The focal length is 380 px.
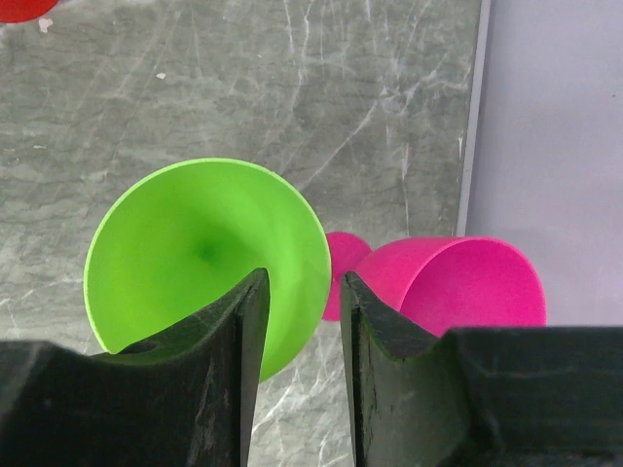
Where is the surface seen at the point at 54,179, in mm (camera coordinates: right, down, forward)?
(-180, -35, 257)

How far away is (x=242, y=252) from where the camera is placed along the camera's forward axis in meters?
0.223

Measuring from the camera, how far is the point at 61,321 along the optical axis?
0.857 ft

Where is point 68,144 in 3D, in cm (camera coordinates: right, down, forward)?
(-17.1, -5.9, 25.9)

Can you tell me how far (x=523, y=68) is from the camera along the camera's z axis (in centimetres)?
35.7

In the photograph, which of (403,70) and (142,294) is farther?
(403,70)

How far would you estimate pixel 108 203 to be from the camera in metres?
0.268

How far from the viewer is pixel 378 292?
0.174m

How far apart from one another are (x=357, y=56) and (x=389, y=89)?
0.039 meters

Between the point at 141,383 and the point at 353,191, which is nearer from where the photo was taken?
the point at 141,383

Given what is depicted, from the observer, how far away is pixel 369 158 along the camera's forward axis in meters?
0.329

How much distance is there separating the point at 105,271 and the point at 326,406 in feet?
0.821

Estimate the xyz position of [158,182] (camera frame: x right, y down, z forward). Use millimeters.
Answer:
(-54, -16, 128)

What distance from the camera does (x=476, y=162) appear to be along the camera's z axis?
15.85 inches

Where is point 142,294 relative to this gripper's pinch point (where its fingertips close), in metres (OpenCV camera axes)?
(-0.070, 0.010, 0.009)

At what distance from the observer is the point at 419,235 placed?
1.138 ft

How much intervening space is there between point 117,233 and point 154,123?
0.173m

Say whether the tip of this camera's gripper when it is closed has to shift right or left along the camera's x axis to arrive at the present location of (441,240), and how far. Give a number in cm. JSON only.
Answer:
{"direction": "right", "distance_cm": 5.9}

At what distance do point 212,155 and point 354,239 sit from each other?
13.4 centimetres

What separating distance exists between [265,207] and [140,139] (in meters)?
0.160

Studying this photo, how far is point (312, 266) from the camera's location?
0.504 feet

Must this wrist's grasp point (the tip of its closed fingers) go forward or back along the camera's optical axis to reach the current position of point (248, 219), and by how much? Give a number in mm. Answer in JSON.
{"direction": "forward", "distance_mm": 38}

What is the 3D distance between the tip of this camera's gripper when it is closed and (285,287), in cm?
2.9

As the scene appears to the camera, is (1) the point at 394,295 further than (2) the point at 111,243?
Yes

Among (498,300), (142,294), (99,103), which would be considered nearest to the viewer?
(142,294)

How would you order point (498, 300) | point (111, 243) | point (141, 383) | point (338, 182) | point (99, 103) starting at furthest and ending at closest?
point (338, 182) > point (99, 103) > point (498, 300) > point (111, 243) > point (141, 383)

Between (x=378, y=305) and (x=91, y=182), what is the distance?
242 mm
